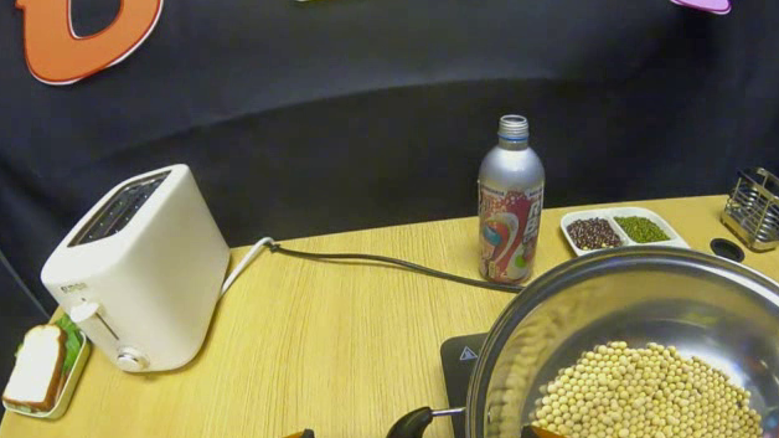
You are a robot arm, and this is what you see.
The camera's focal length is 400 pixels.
If you swept your eyes down from the top edge of the picture, which of the white toaster or the metal bottle at (512, 169) would you come to first?
Answer:
the metal bottle
Which way, right or left, would the white toaster travel in the picture if someone kicked it straight at the metal bottle at (512, 169)?
Answer:
right
Suppose a light puff of air blows the white toaster slightly toward the camera's right. Do the white toaster and the metal bottle at (512, 169) end up closer together or further apart?
Answer:
closer together
